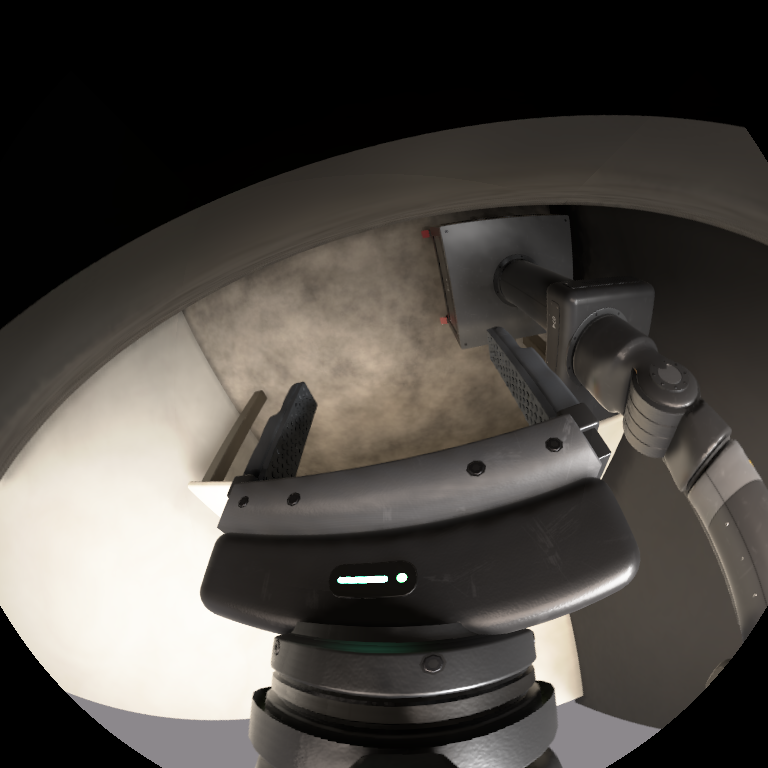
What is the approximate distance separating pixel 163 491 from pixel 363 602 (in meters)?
1.378

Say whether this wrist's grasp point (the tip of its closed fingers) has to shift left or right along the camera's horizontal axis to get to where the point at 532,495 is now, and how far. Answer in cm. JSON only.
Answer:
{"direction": "right", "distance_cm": 2.6}

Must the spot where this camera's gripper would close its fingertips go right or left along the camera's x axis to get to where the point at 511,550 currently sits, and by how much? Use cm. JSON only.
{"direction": "right", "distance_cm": 1.7}

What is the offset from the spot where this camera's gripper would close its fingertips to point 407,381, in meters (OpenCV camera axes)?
(0.119, -0.005, 1.269)

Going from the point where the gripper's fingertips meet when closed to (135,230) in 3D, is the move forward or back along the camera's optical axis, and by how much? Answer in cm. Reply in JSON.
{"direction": "forward", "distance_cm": 3.7}

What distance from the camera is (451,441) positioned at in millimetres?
1673

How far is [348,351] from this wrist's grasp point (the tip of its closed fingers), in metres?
1.201

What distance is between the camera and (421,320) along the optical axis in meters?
1.230

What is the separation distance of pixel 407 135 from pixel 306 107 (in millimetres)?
201

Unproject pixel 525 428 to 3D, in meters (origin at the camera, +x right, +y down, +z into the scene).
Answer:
(0.037, 0.012, 0.063)

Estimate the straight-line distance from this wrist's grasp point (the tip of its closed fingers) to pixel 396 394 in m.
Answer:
1.321

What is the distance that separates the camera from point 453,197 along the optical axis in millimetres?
74

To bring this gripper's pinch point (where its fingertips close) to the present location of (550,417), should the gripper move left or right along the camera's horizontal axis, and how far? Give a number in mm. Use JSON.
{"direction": "right", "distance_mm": 49}

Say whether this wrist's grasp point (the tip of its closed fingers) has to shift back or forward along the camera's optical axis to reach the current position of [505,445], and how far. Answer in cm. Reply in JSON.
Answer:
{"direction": "back", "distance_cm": 9.3}

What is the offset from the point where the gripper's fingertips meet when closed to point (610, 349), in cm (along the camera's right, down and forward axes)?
(34.3, -4.5, 15.2)

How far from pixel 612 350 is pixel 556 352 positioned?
0.135m

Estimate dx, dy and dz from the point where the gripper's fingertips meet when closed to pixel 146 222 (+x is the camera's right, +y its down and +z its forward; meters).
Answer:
(-0.304, -0.193, 0.040)

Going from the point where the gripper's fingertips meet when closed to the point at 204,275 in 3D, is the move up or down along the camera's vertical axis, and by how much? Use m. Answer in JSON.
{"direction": "up", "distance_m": 0.021}

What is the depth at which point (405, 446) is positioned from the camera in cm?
170.4

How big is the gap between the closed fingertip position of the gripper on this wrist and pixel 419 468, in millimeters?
94
